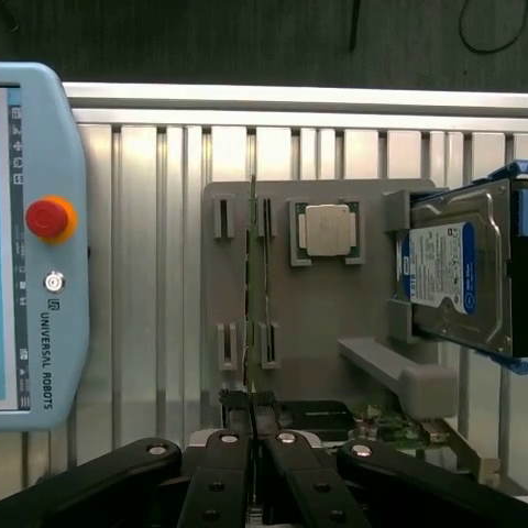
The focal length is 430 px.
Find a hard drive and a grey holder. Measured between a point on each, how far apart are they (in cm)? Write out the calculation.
Hard drive: at (471, 253), depth ≈ 27.2 cm
Grey holder: at (425, 389), depth ≈ 24.9 cm
Offset in the image plane ≈ 8.9 cm
Depth offset = 27.2 − 24.9 = 2.3 cm
Total distance = √(offset in the image plane² + depth offset²) = √(8.9² + 2.3²) = 9.2 cm
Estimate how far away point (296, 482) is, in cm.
8.5
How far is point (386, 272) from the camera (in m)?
0.39
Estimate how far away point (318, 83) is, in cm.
124.3
